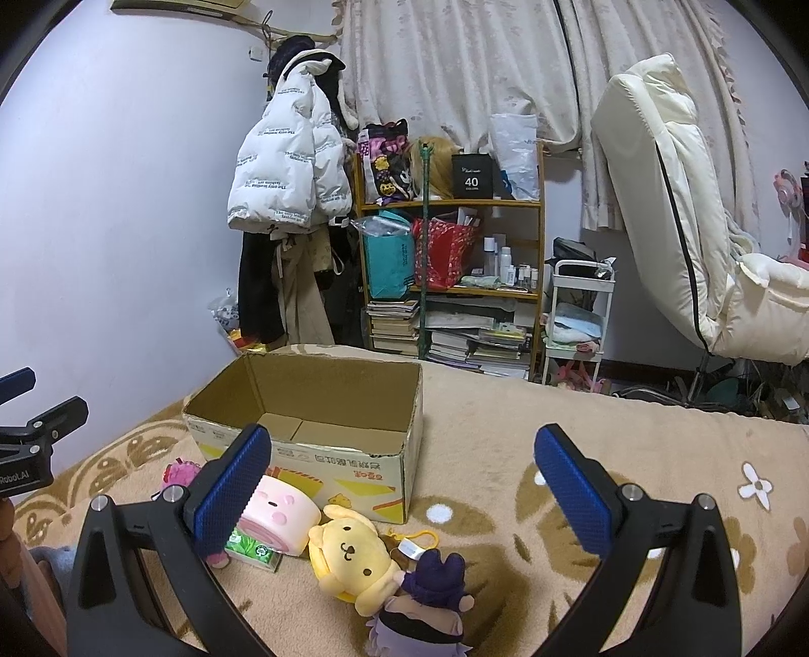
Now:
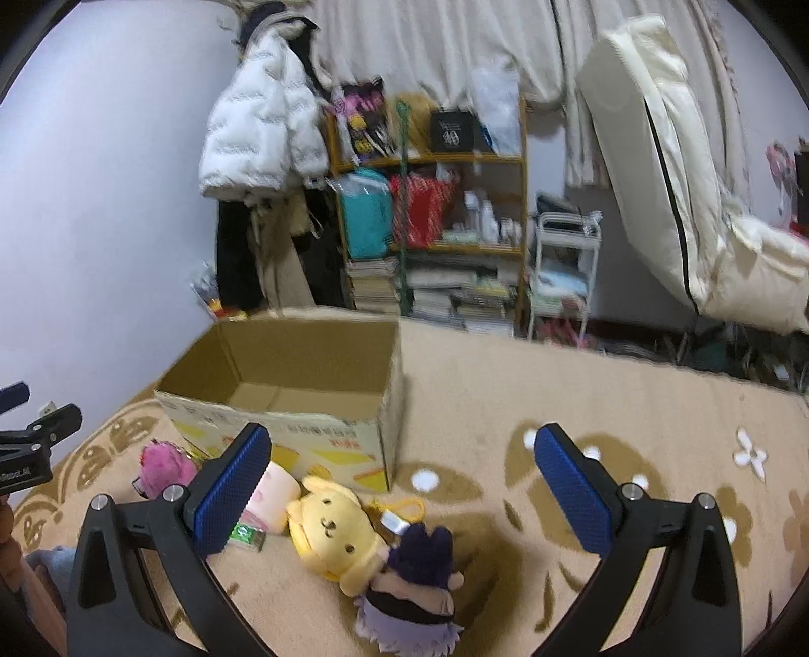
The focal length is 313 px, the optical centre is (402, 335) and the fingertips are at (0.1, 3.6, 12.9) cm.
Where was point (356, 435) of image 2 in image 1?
[380, 468]
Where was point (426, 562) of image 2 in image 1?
[439, 586]
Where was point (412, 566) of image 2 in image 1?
[426, 589]
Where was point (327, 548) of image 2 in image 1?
[345, 570]
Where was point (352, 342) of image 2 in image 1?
[375, 380]
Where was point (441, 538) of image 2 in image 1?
[454, 564]
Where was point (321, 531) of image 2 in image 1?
[340, 555]
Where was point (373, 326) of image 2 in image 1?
[396, 366]
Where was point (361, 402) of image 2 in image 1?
[385, 437]
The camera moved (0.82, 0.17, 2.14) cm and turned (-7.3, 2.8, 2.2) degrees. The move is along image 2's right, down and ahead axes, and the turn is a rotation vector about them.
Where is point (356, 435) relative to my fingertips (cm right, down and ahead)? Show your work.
In image 1: (380, 468)
Lens distortion: small
Corrected for the turn = (380, 468) rotated by (7.3, -2.8, -2.2) degrees = (370, 425)
Shift in x = 370 − 356 = 14 px
Pixels from centre = 370 − 402 = -32 px
Depth = (focal length × move right − pixels from centre × move ahead) ÷ shift = (313 × 0.82 − (-32) × 2.14) ÷ 14 = (256.66 − (-68.48)) ÷ 14 = 325.14 ÷ 14 = 23.2 cm
Right of the camera ≈ -3.6 cm
Down from the camera ≈ 7.8 cm
Offset = (right, down, depth) − fingertips = (-3.6, 7.8, 23.2) − (0.1, 3.6, 12.9) = (-3.7, 4.2, 10.3) cm
Between the fingers? no
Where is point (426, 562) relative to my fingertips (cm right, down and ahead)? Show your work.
In image 1: (439, 586)
Lens distortion: too large to triangulate
Depth ≈ 16.7 cm
Right of the camera ≈ 1.5 cm
Down from the camera ≈ 15.1 cm
Offset = (right, down, depth) − fingertips = (1.5, 15.1, 16.7) − (0.1, 3.6, 12.9) = (1.4, 11.5, 3.8) cm
Between the fingers? no
